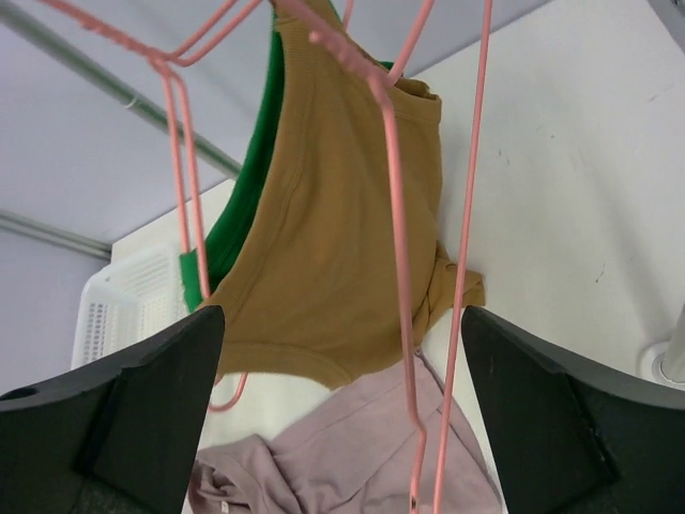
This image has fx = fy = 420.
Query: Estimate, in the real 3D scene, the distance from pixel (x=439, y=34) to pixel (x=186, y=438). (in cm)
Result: Approximately 67.3cm.
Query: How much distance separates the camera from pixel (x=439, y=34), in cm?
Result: Approximately 63.0cm.
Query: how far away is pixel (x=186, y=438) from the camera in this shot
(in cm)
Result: Approximately 11.6cm.
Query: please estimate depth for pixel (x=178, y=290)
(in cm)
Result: Approximately 69.2cm.
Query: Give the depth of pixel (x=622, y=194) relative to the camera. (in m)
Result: Approximately 0.479m.
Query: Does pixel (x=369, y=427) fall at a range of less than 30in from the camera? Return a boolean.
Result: True
